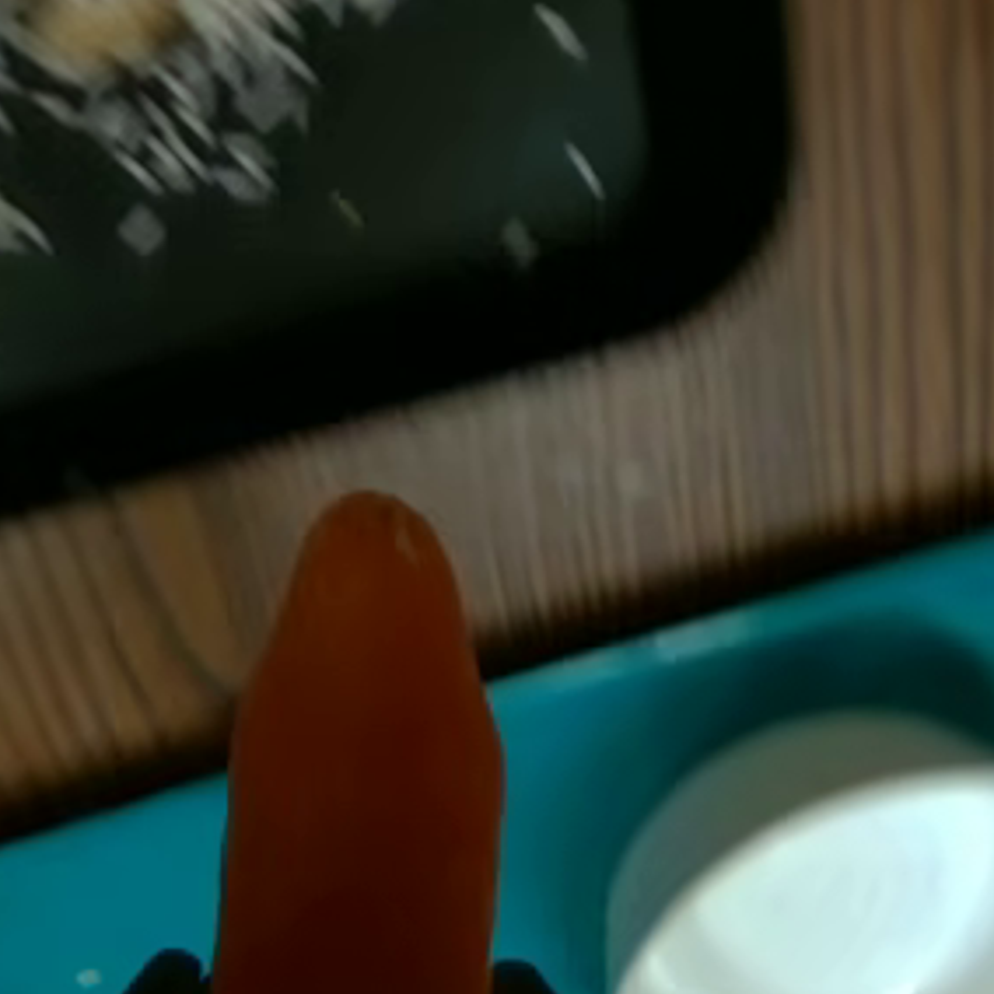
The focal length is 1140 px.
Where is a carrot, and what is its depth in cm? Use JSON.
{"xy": [365, 750], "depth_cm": 7.9}
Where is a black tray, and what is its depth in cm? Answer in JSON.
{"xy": [187, 348], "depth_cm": 20.5}
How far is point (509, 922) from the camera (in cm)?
27.2
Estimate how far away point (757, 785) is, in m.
0.226
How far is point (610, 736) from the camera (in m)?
0.248
